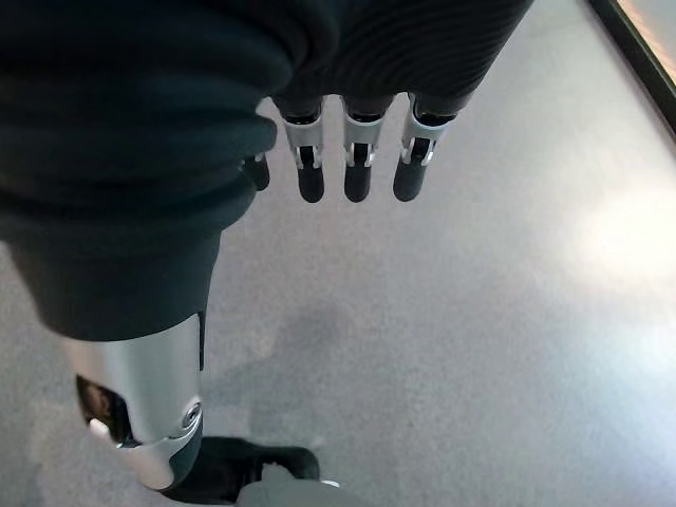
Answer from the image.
Question: What depth does the camera see pixel (x=192, y=290) at? Give it in centimeters. Digits only.
Answer: 8.7

Question: What depth does the camera see pixel (x=345, y=437) at? Give it in centimeters. Digits only.
Answer: 46.7

Question: What depth does the camera see pixel (x=327, y=244) at? Give it in centimeters. Digits only.
Answer: 55.9

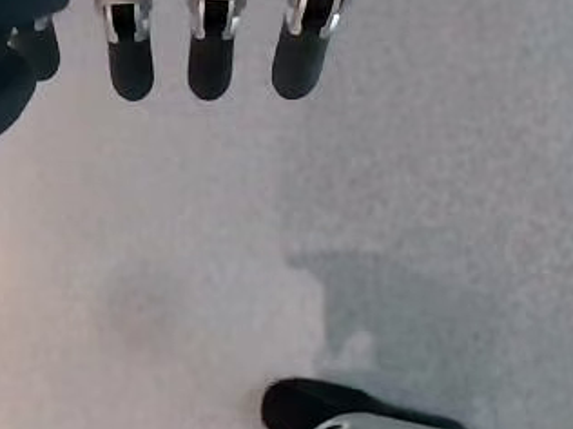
Question: What depth does the camera see pixel (x=307, y=373) at? Give it in centimeters. Digits only.
Answer: 61.3

Question: What depth does the camera see pixel (x=410, y=218) at? Give it in centimeters. Digits only.
Answer: 63.8

Question: What depth does the camera see pixel (x=191, y=415) at? Give it in centimeters. Digits only.
Answer: 60.5

